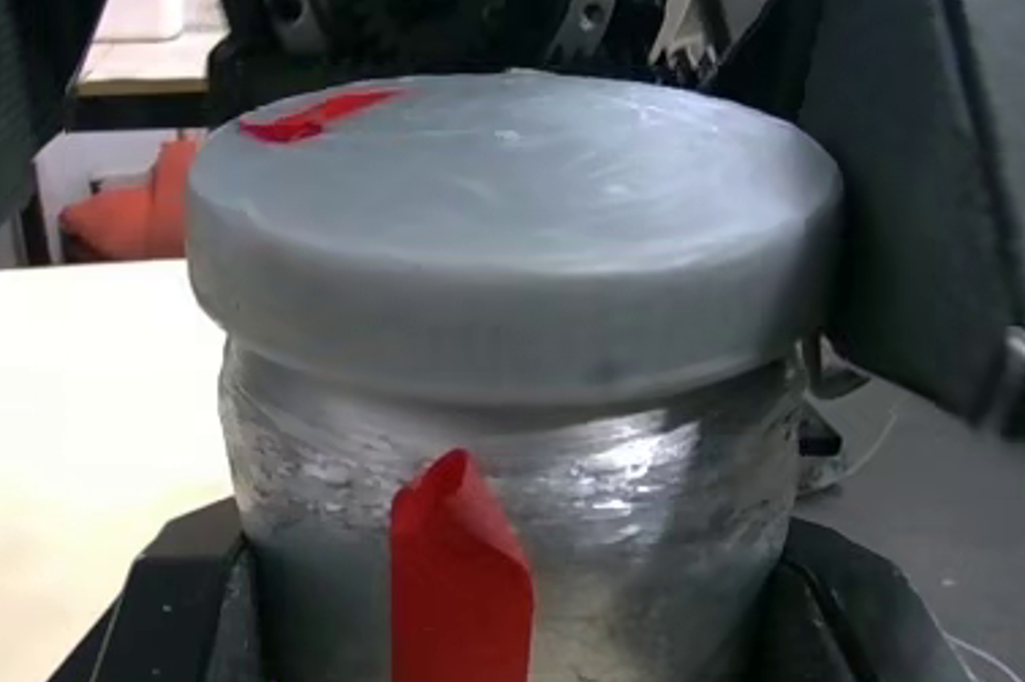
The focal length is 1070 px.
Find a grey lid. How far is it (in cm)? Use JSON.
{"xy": [517, 237], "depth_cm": 6.4}
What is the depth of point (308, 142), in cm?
8.0
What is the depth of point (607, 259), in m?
0.062
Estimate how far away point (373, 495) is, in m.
0.071
